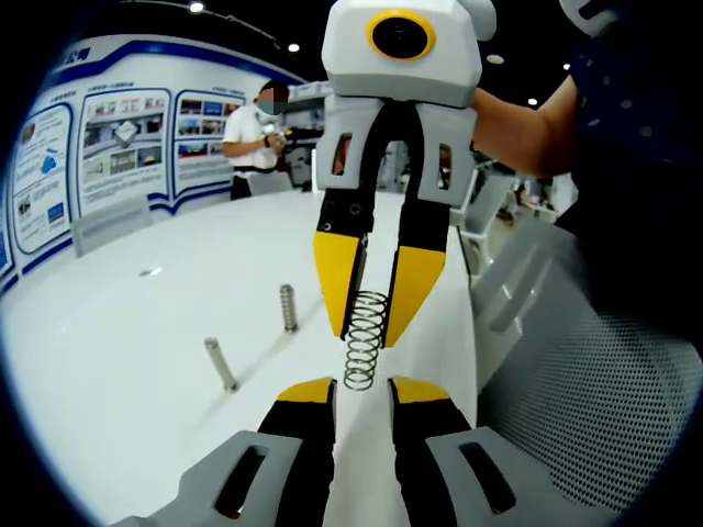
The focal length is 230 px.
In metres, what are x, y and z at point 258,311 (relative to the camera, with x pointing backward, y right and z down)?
(-0.285, -0.131, 0.055)

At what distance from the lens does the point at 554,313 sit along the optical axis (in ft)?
0.572

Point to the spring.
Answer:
(365,335)

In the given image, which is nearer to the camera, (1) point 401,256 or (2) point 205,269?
(1) point 401,256

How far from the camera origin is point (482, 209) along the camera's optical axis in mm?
1086

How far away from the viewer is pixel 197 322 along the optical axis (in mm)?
246

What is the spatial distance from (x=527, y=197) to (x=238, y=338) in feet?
17.516

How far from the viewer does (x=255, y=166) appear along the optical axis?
1.354 meters

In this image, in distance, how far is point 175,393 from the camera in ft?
0.481

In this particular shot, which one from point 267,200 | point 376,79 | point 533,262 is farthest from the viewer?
point 267,200

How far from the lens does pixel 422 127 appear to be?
0.323ft

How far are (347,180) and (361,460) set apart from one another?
0.182 m

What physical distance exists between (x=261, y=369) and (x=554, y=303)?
0.311 m

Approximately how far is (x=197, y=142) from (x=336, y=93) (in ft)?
8.054

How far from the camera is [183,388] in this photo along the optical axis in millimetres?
156

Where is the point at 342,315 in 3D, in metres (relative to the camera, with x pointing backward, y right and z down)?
(-0.101, -0.007, 0.020)

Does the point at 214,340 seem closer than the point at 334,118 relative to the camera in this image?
No

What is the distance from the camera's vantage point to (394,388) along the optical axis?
3.69 inches
